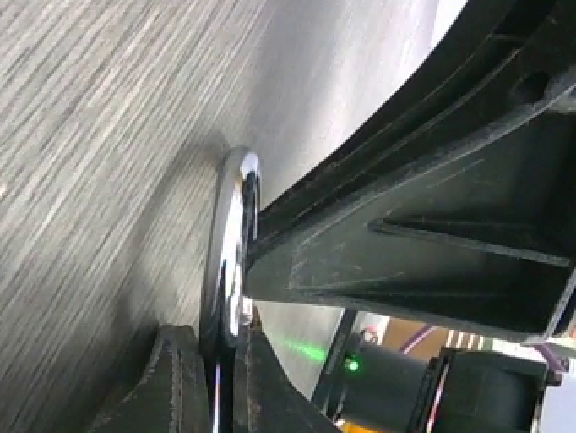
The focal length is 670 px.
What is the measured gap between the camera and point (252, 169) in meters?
0.156

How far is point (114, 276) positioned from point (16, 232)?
0.033 m

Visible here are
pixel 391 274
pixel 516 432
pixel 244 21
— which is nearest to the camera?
pixel 244 21

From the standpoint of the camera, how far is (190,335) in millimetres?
129

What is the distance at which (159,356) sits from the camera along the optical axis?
0.376 ft

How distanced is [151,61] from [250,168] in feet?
0.170

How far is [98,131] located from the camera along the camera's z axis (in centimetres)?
9.7

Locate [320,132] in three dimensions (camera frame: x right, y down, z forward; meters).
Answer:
(0.011, -0.031, 0.248)

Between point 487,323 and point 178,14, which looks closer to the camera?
point 178,14

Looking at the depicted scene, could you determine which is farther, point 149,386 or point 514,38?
point 514,38

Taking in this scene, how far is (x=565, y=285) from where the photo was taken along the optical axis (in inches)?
6.18

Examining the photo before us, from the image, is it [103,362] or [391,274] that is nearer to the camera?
[103,362]

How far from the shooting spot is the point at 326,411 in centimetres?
47.1

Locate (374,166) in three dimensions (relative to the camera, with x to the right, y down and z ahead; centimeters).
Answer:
(1.9, -1.1, 15.3)

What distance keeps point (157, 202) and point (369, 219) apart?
0.052m

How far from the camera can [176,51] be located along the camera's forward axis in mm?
116

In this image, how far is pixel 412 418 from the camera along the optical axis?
46.0cm

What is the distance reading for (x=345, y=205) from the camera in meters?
0.152

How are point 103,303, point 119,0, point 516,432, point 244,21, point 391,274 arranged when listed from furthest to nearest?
point 516,432 → point 391,274 → point 244,21 → point 103,303 → point 119,0

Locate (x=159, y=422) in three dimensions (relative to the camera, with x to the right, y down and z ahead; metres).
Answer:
(-0.017, 0.027, 0.085)

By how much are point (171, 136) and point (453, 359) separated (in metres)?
0.396

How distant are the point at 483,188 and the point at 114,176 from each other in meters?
0.086
